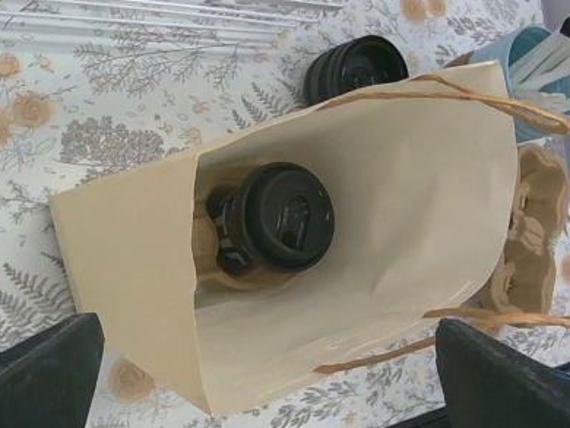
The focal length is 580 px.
Input: how far forward along the gripper's axis is the bag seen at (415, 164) relative to the finger tips
Round it.
Output: 9 inches.
Input: Which way is the bag from the fingertips, left or right, and how far? Round it.
Output: 4 inches to the right.
